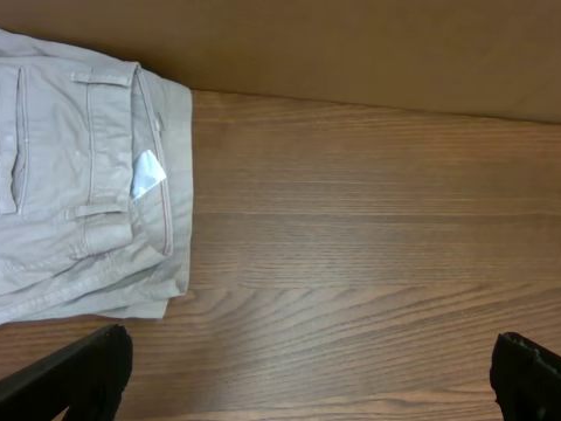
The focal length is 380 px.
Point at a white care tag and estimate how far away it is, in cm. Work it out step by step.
Position in the image: (150, 176)
Edge pixels: (133, 163), (151, 188)
Span in pixels = √((151 − 133)² + (188 − 163)²) = 31 px
Actual span ≈ 3.3 cm
Depth = focal length × actual span / span in pixels = 380 × 3.3 / 31 = 40.5 cm
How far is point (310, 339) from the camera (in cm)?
43.1
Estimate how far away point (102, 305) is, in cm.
35.4
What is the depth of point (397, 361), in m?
0.446
